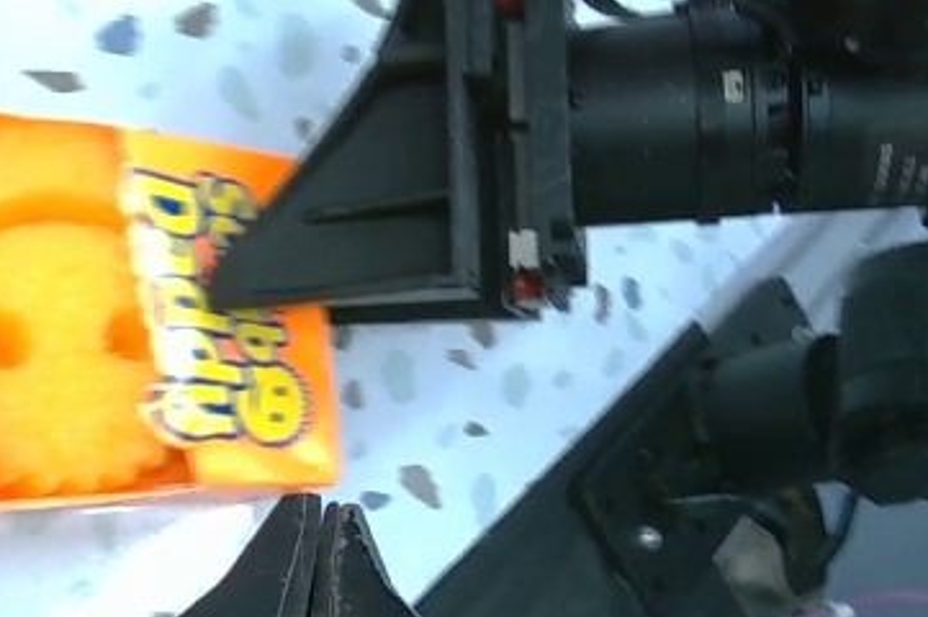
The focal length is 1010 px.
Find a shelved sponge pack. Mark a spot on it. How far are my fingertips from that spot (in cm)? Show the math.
Where the fingertips would meet: pixel (321, 524), depth: about 14.8 cm
Shelved sponge pack: pixel (26, 348), depth: about 25.5 cm
Forward = object depth - fingertip depth = 25.5 - 14.8 = 10.7 cm
Right of the fingertips: about -8.1 cm
Down from the fingertips: about -2.7 cm
Total distance = sqrt(forward^2 + right^2 + down^2) = sqrt(10.7^2 + (-8.1)^2 + (-2.7)^2) = 13.7 cm
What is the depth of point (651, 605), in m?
0.407
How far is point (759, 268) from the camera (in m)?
0.522
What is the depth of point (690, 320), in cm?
48.0
